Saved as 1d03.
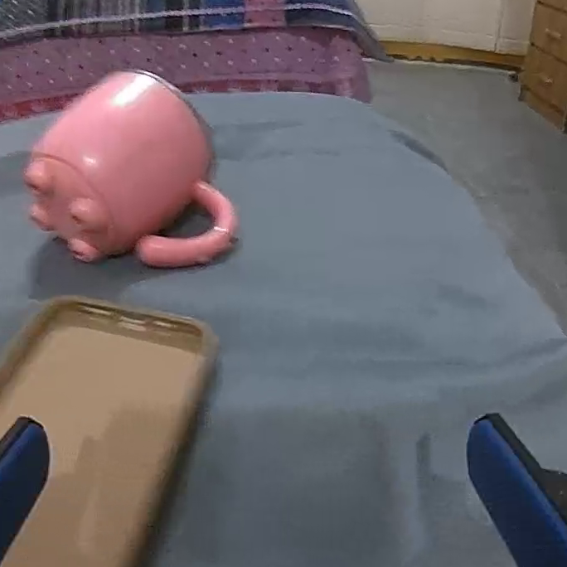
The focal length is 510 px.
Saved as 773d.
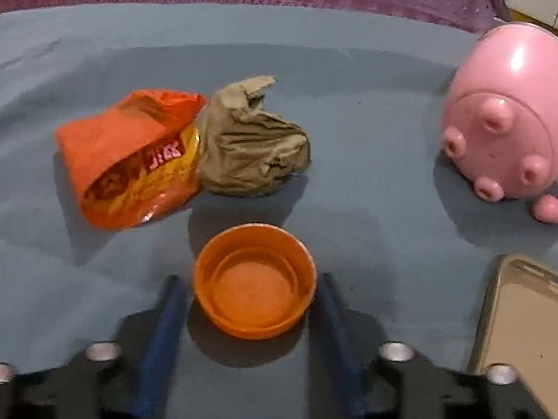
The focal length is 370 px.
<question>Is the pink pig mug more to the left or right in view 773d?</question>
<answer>right</answer>
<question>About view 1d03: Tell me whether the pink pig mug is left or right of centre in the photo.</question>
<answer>left</answer>
